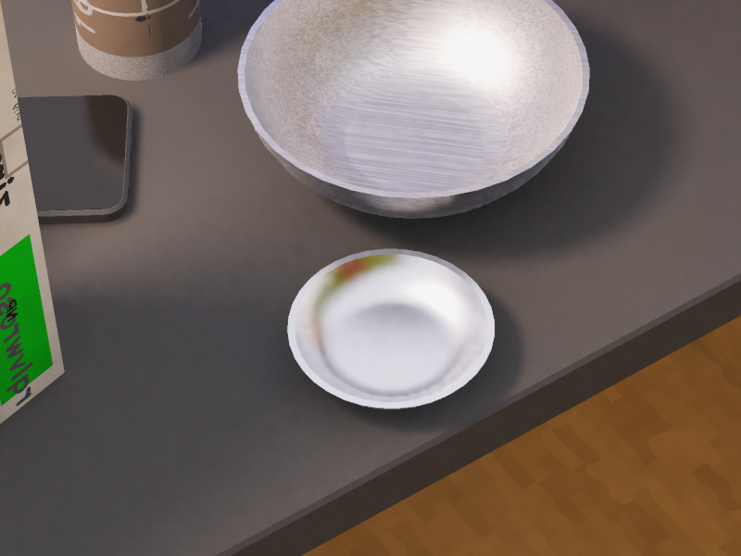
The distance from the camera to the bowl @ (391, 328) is 96 cm.
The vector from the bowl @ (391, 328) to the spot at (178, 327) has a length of 9 cm.
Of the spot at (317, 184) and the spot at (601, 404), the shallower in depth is the spot at (317, 184).
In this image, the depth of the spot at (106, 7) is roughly 103 cm.
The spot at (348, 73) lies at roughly 105 cm from the camera.
